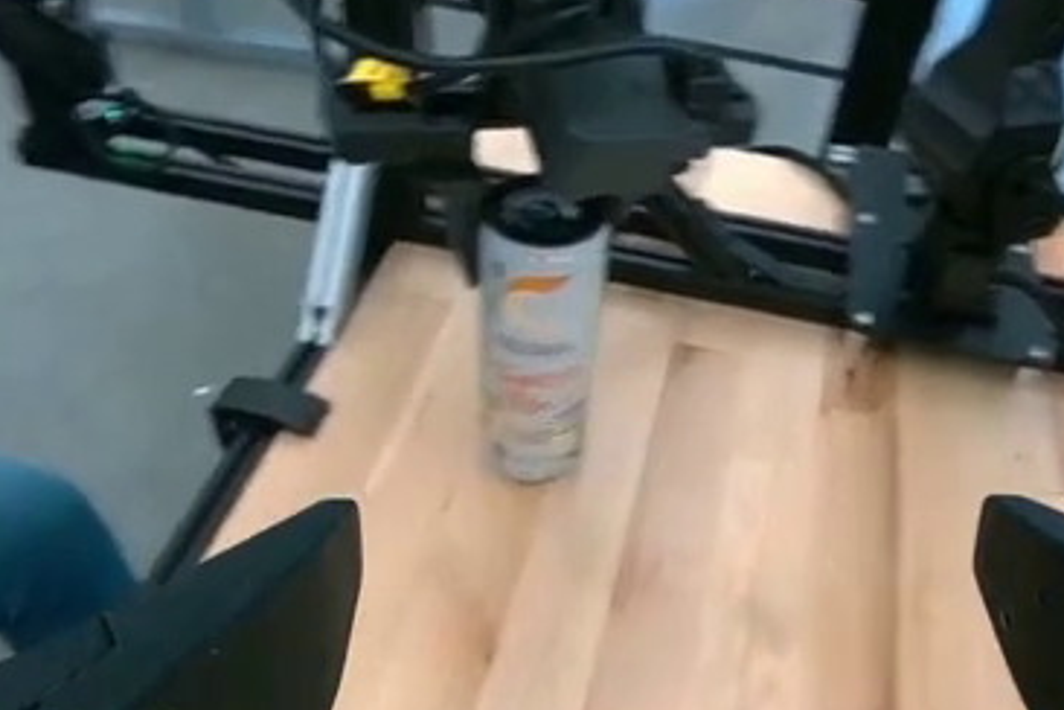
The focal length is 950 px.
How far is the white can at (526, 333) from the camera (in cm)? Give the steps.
True span ≈ 5.5 cm
Endpoints: (480, 327), (595, 342)
Apparent span = sqrt((595 - 480)^2 + (342 - 327)^2) = 116 px
Depth = focal length * true span / apparent span = 950 * 5.5 / 116 = 45.0 cm
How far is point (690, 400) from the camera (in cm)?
55.1
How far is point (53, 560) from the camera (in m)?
0.862
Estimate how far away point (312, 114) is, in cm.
220.3
